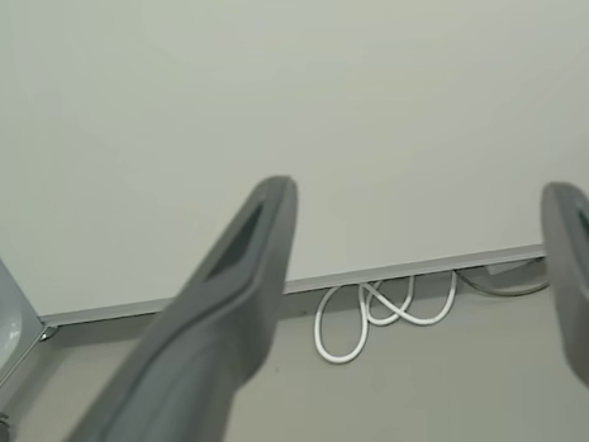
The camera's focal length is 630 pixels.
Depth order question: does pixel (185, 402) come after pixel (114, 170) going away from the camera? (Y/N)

N

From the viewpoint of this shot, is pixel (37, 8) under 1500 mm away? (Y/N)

Y

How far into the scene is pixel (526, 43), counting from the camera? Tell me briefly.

Roughly 607 mm.

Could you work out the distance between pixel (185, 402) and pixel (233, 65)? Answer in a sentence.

I get 656 mm.

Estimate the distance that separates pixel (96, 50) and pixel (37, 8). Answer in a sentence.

The distance is about 72 mm.

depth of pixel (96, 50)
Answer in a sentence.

The camera is 725 mm from pixel (96, 50).

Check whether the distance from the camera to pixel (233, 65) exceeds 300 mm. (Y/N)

Y

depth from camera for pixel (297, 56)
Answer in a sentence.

I'd say 674 mm.

